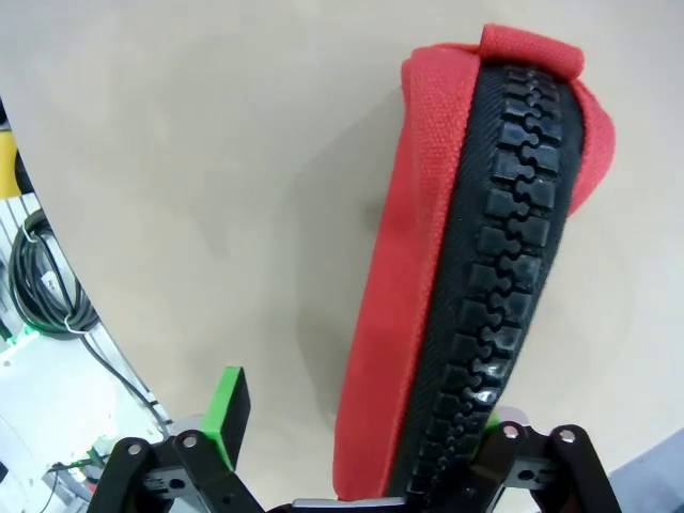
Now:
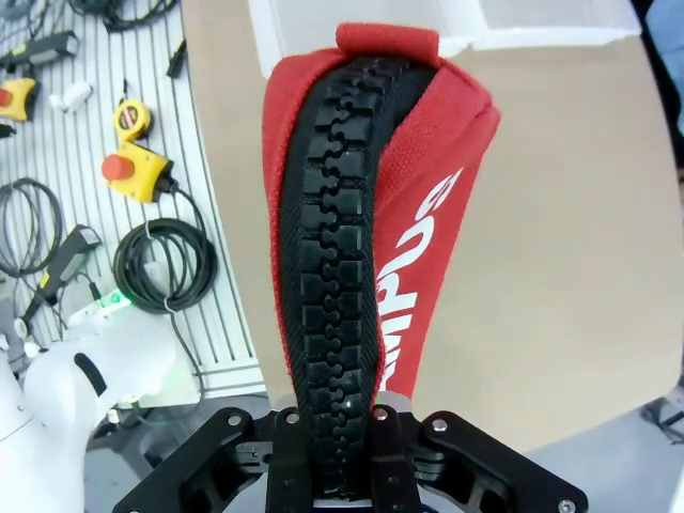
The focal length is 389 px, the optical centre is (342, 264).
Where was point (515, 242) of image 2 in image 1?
[591, 47]
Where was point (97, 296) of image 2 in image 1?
[7, 335]
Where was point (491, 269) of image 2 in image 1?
hidden
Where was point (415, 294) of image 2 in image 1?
moved
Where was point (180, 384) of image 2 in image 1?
[132, 421]
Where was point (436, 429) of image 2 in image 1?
on the gripper
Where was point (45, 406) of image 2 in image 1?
out of view
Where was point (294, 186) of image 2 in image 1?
on the gripper
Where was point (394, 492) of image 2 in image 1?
on the gripper
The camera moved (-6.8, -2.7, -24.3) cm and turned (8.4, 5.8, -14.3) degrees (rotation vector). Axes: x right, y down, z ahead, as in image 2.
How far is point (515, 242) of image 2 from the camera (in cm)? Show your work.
Match in image 1: (591, 47)
Lens distortion: too large to triangulate
Depth ≈ 40.6 cm
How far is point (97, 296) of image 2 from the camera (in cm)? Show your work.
Match in image 1: (7, 335)
Lens distortion: too large to triangulate
Depth ≈ 52.7 cm
